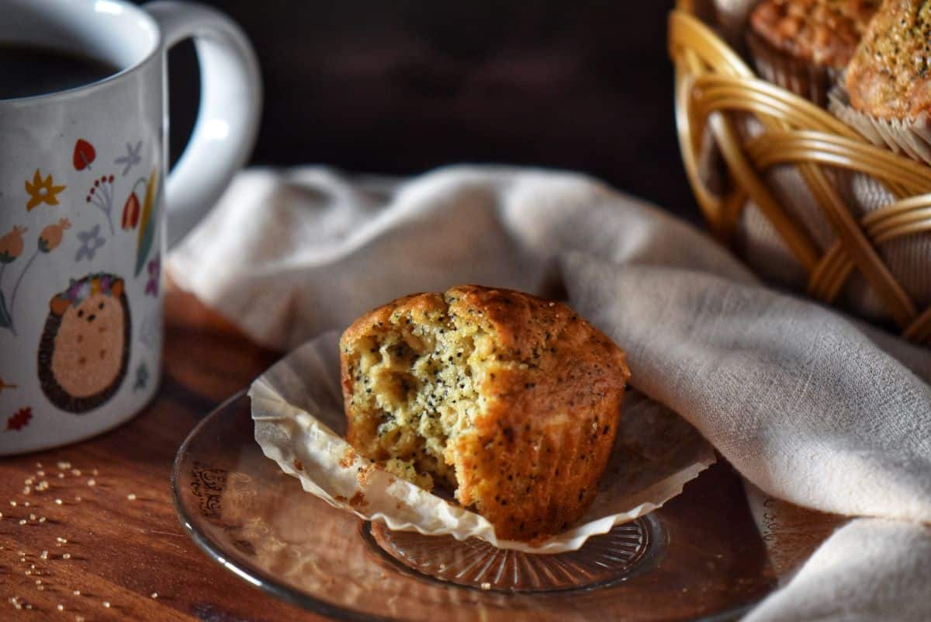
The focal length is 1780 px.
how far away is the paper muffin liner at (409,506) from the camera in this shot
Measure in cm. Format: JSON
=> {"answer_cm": 41.9}
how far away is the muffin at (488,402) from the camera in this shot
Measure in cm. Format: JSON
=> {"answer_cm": 40.9}
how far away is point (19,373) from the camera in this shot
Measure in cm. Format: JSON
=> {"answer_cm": 44.7}
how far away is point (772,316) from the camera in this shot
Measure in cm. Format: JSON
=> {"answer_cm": 47.9}
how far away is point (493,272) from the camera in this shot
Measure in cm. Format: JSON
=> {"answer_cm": 55.3}
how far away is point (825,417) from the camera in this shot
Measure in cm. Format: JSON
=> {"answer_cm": 43.3}
